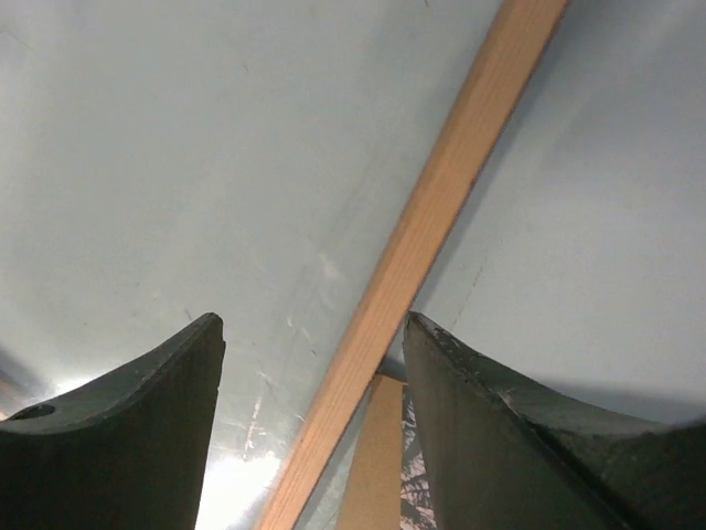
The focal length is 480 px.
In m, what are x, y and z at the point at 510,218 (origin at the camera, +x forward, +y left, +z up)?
(0.186, -0.059, 0.018)

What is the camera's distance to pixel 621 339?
182mm

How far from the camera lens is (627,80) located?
6.52 inches

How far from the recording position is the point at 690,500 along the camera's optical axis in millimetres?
42

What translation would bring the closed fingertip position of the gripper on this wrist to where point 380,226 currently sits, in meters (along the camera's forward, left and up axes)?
(0.054, -0.024, 0.034)

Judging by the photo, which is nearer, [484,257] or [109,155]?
[484,257]

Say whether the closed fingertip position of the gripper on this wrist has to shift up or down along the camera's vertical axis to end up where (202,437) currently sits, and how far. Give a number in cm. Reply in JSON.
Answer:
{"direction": "down", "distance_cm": 2.5}

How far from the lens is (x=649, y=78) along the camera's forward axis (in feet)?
0.537

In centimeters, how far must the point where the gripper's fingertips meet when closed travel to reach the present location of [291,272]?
7.5

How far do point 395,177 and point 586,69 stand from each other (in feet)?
0.247

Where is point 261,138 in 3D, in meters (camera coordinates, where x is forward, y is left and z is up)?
(0.212, 0.042, 0.057)

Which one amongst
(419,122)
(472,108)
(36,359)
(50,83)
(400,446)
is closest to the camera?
(472,108)

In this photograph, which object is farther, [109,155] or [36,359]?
[36,359]

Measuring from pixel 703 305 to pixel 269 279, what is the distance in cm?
16.9

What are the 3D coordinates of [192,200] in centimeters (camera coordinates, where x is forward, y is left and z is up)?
(23.1, 8.0, 3.2)

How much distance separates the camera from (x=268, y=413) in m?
0.242

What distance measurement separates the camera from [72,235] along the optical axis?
0.263 m

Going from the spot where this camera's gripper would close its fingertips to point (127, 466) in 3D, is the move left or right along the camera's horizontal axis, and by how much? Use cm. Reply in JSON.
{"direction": "left", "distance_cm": 2.1}

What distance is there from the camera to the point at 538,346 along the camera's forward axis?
19.2 centimetres

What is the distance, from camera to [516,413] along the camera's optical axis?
74 millimetres

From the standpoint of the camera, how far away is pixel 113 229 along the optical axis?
0.251 meters

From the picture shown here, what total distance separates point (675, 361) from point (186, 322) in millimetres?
215

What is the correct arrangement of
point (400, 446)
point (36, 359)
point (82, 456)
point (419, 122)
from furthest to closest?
point (36, 359) > point (400, 446) > point (419, 122) > point (82, 456)

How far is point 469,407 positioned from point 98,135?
240 millimetres

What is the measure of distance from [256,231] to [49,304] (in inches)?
6.36

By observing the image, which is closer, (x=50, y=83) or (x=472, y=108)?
(x=472, y=108)

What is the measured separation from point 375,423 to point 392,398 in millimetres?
16
